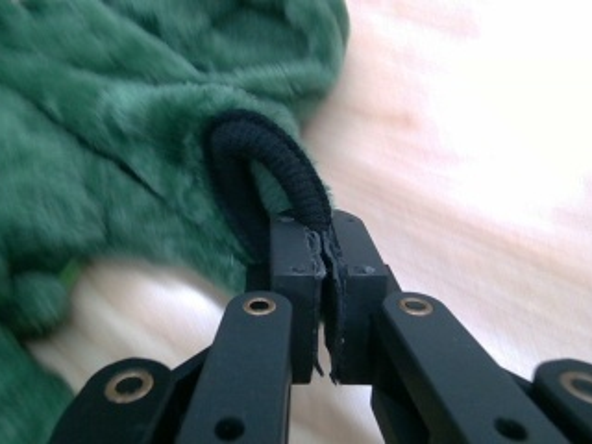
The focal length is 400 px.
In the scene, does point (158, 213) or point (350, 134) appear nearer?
point (158, 213)

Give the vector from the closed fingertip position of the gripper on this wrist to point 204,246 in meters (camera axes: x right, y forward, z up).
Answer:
(-0.032, 0.006, 0.001)

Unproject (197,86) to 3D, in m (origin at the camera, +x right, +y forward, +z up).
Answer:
(-0.028, 0.114, 0.039)

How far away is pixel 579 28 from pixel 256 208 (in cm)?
16.4

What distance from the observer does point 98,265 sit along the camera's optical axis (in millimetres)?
123

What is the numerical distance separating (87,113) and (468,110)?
0.14m

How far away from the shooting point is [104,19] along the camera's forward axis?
14.2cm

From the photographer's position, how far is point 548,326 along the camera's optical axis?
0.12 metres

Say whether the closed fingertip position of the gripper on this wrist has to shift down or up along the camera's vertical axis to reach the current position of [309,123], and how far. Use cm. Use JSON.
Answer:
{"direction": "up", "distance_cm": 4.5}

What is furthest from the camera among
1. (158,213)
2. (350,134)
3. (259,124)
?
(350,134)

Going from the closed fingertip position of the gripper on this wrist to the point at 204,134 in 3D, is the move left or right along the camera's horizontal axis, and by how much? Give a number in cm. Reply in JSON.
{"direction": "left", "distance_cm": 2.9}

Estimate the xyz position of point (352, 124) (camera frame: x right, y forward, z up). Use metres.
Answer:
(0.021, 0.152, 0.037)

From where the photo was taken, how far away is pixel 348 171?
143 millimetres

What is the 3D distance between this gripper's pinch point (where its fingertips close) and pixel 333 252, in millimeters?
25

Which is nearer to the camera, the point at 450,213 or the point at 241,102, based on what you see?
the point at 241,102

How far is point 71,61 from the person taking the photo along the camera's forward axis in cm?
14.1

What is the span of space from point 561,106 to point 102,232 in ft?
0.55

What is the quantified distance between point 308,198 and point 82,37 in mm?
109

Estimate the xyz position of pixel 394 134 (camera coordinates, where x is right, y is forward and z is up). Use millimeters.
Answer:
(37, 150, 33)

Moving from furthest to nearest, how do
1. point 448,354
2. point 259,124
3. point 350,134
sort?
point 350,134 > point 259,124 > point 448,354

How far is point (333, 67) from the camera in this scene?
14.4 centimetres

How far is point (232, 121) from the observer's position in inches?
3.91

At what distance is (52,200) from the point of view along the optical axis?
0.11m

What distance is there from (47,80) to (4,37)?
1.36 inches

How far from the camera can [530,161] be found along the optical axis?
14.3cm

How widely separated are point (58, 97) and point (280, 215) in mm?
89

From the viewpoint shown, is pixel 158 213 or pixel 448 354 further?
pixel 158 213
